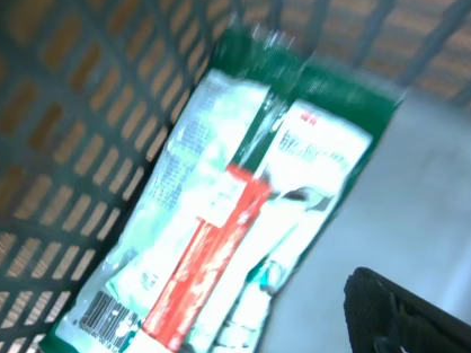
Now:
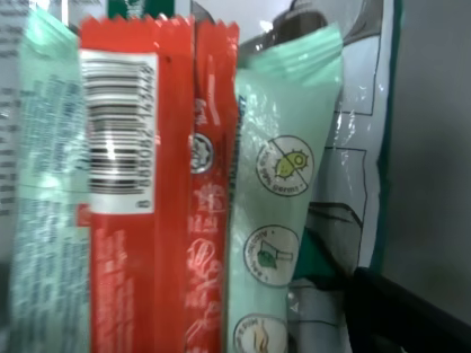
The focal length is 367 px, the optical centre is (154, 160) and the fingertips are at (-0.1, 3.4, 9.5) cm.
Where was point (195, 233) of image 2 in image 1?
[231, 239]
